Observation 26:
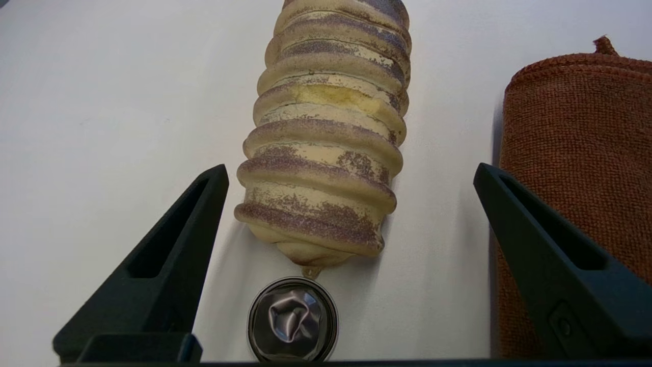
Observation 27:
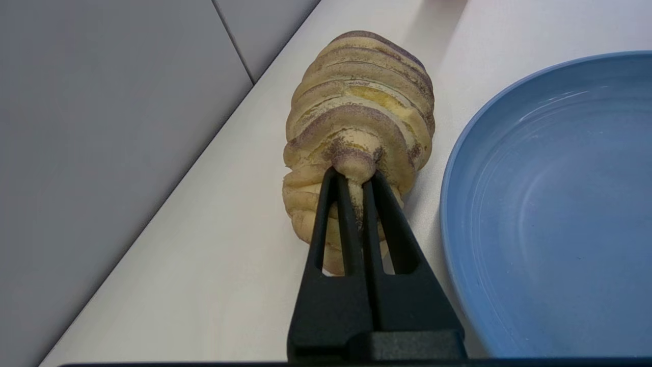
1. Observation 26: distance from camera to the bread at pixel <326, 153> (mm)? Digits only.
121
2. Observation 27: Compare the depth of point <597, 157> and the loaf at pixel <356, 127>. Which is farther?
point <597, 157>
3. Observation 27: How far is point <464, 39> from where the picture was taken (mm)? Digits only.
247
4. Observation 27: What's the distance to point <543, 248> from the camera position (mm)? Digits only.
155
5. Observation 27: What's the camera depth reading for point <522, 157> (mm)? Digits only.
178
